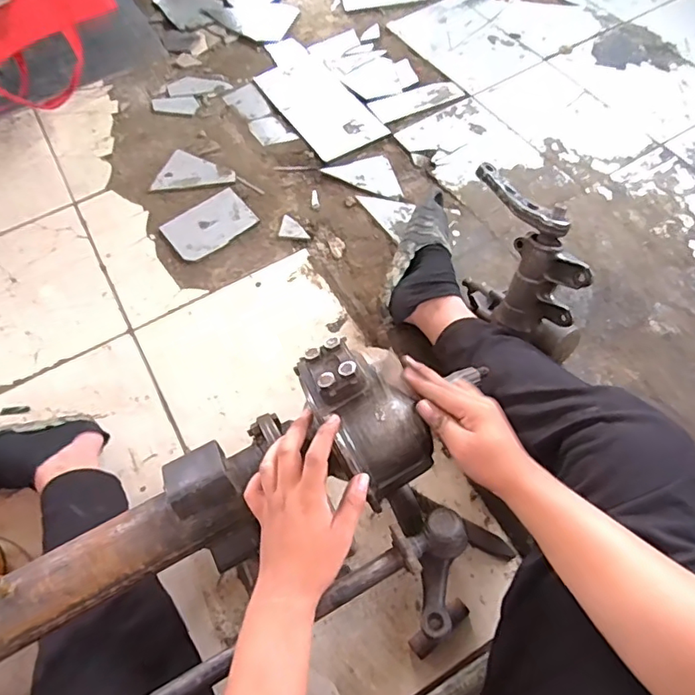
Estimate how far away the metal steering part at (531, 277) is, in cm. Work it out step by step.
Edge pixels: (485, 162), (561, 362)
Actual span ≈ 36.2 cm
Apparent span = √((561 − 485)² + (362 − 162)²) = 214 px
Focal length ≈ 510 px
Depth = focal length × actual span ÷ apparent span = 510 × 36.2 ÷ 214 = 86.3 cm
